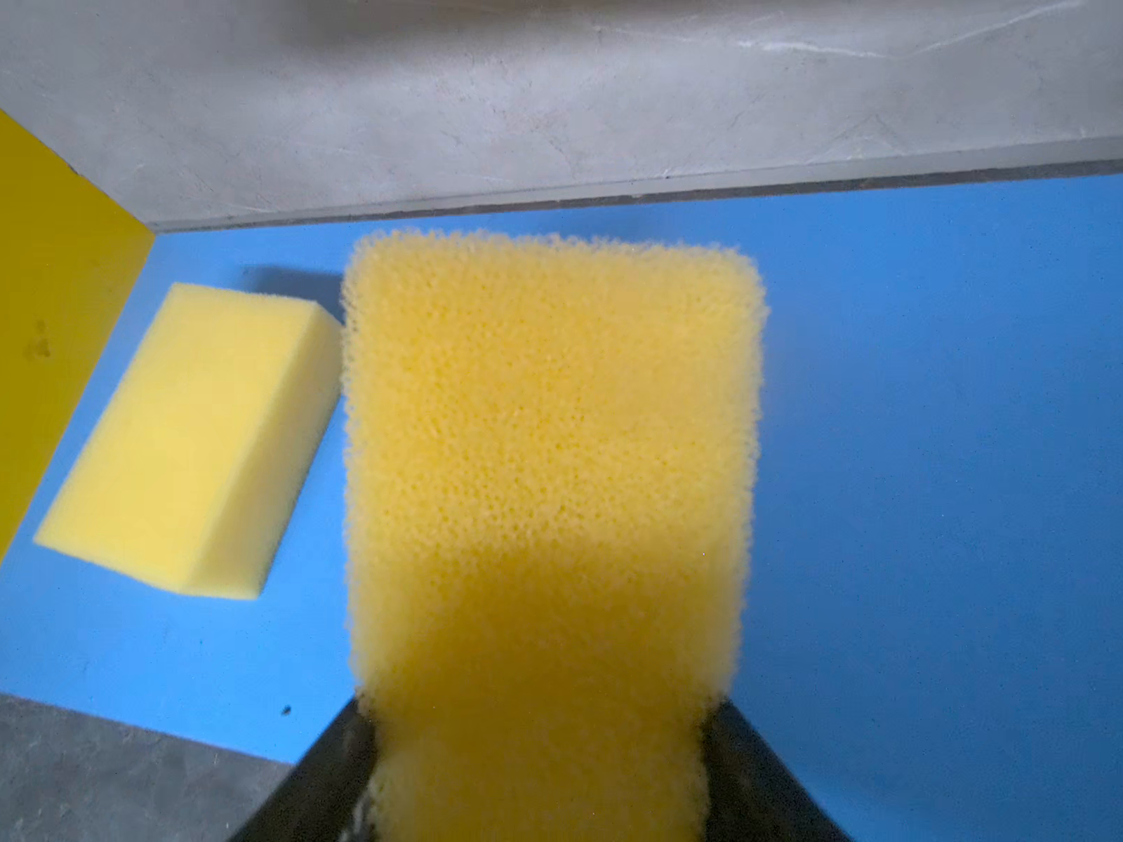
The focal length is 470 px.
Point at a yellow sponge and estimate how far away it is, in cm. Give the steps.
Pixel: (175, 498)
Edge pixels: (112, 397), (304, 474)
Size in pixels = sqrt((304 - 112)^2 + (474 - 397)^2) = 207 px
Real size ≈ 7.5 cm
Distance = focal length * real size / size in pixels = 470 * 7.5 / 207 = 17.0 cm
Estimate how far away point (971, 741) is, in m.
0.115
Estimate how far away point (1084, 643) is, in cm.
11.7
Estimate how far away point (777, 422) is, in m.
0.151
